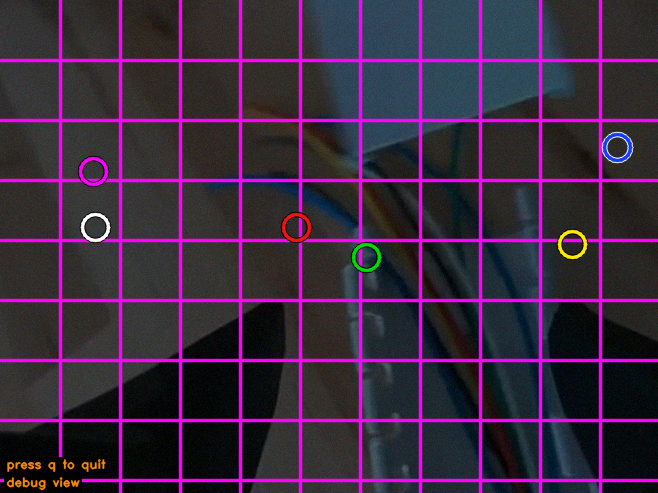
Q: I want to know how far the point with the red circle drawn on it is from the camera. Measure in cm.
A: 20.0
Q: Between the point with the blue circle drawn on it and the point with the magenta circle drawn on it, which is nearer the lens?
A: point with the blue circle drawn on it
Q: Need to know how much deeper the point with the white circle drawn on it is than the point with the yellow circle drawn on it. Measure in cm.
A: 7.0
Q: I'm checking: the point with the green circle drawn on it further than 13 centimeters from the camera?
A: Yep
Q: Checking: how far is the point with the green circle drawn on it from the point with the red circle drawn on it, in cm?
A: 3.2
